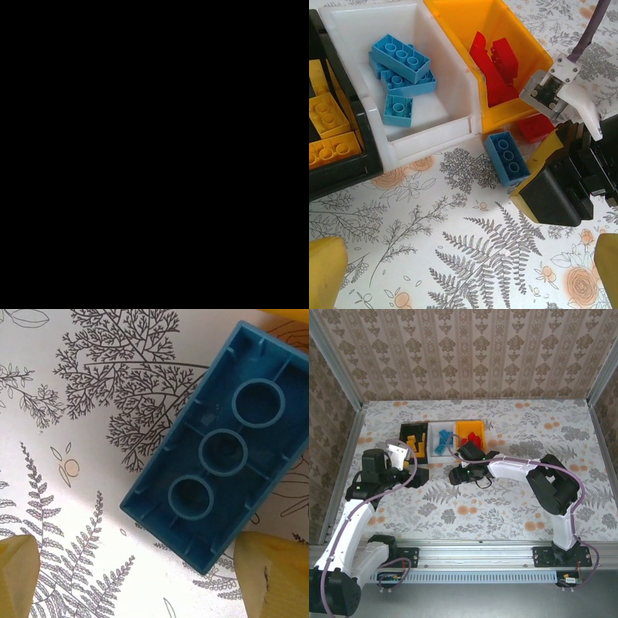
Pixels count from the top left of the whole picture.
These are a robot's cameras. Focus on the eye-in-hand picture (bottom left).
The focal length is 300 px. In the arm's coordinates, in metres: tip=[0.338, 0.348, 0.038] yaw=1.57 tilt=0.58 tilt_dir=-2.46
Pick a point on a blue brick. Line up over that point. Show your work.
Blue brick: pixel (239, 456)
Going straight down, the gripper lands at: (158, 526)
Error right in the image ≈ 0.031 m
Error up in the image ≈ 0.029 m
Image right, in the arm's axes = (cos(yaw), sin(yaw)) = (cos(1.57), sin(1.57)) = (0.001, 1.000)
Image up, in the arm's axes = (-sin(yaw), cos(yaw)) = (-1.000, 0.001)
Move = error right × image right + error up × image up = 0.031 × (0.001, 1.000) + 0.029 × (-1.000, 0.001) = (-0.029, 0.031) m
Goal = tip + move = (0.338, 0.348) + (-0.029, 0.031) = (0.309, 0.379) m
Distance to move = √((-0.029)² + 0.031²) = 0.042 m
Lined up already (within 0.02 m)? 0.042 ≥ 0.02, so no
